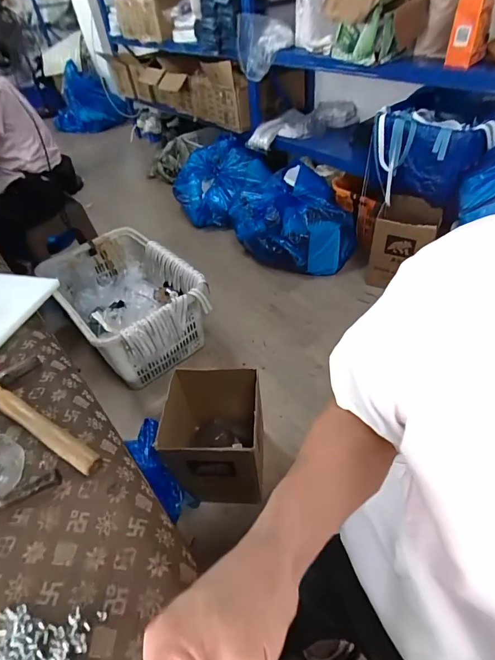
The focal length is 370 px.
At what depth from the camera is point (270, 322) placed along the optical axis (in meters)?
1.643

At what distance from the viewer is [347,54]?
59.67 inches

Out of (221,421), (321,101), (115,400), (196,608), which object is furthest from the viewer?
(321,101)

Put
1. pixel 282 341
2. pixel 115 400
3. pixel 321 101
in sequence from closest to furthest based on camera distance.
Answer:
pixel 115 400
pixel 282 341
pixel 321 101

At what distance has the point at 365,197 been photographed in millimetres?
1719

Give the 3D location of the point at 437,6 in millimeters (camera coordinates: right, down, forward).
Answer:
(731, -1244, 1375)

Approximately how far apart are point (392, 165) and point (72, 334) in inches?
60.70

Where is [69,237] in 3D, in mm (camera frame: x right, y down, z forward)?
(-1026, -538, 2113)

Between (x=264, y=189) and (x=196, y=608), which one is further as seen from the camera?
(x=264, y=189)

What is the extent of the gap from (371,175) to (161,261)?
3.330 feet

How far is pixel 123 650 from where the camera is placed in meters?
0.331

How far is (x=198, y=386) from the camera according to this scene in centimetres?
106.7

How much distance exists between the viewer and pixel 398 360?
32.1cm

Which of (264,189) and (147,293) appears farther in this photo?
(264,189)

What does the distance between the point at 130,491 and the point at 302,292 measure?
1.418 meters

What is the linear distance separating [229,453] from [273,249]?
45.06 inches

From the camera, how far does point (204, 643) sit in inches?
8.29

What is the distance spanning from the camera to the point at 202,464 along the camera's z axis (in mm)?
931

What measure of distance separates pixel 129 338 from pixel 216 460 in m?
0.513

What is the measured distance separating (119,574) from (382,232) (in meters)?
1.484

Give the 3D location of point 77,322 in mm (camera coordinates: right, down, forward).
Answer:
(-570, -25, 1229)

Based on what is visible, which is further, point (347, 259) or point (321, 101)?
point (321, 101)

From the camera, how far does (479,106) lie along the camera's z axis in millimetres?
1431
